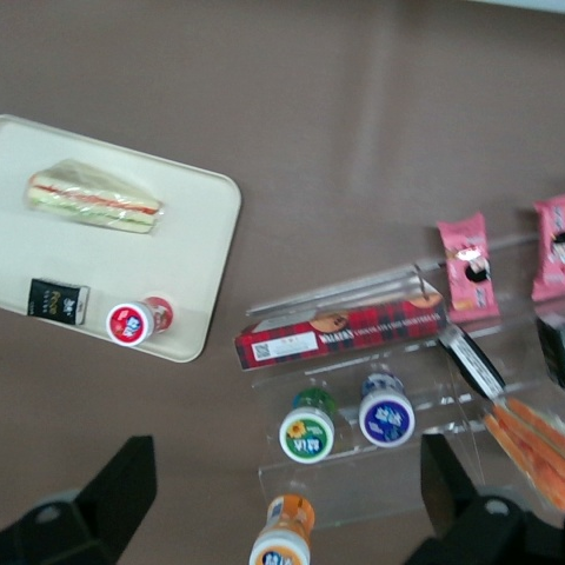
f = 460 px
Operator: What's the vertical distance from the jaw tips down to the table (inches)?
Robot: 18 inches
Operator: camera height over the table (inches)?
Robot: 24 inches
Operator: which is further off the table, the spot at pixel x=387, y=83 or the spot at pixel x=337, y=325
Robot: the spot at pixel x=337, y=325
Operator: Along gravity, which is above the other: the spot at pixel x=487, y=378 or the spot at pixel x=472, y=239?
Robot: the spot at pixel x=487, y=378
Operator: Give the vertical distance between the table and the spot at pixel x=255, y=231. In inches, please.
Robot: 0 inches
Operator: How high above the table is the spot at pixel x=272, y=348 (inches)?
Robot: 4 inches
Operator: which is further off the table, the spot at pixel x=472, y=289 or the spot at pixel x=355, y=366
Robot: the spot at pixel x=472, y=289
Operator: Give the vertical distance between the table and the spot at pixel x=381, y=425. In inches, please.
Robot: 7 inches
